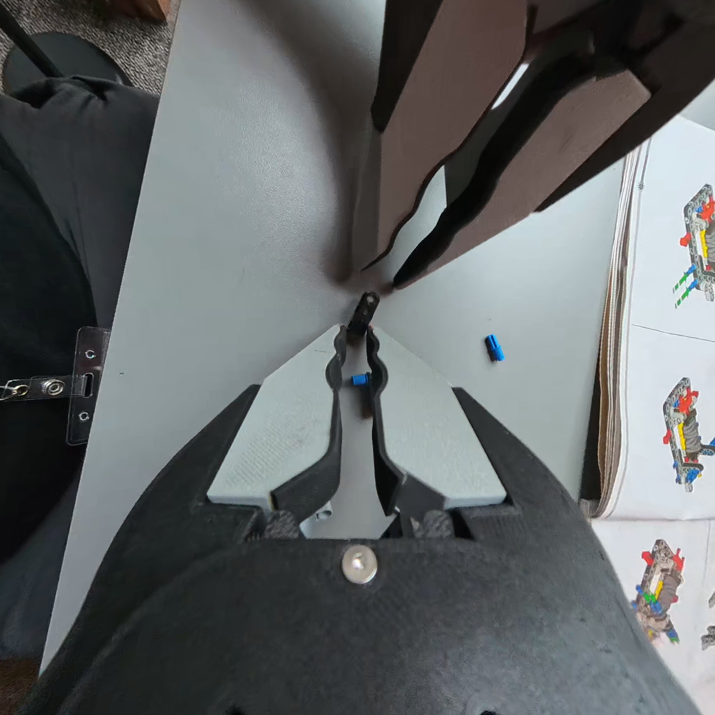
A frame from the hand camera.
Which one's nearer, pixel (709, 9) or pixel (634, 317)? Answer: pixel (709, 9)
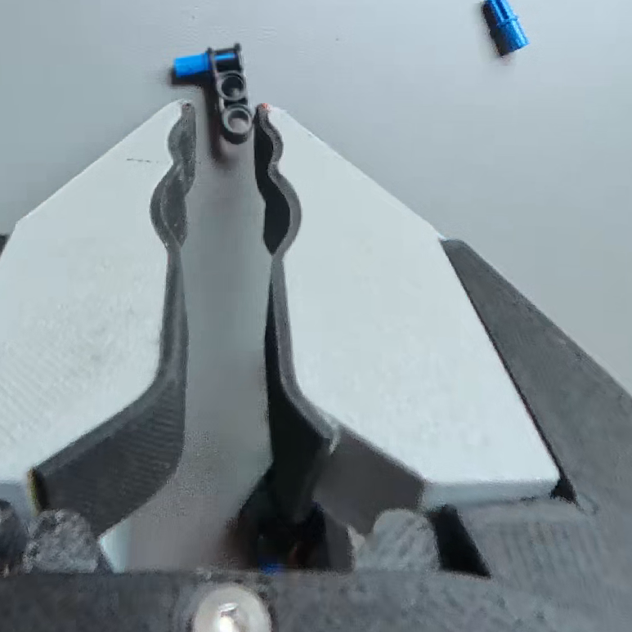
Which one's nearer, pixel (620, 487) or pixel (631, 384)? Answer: pixel (620, 487)
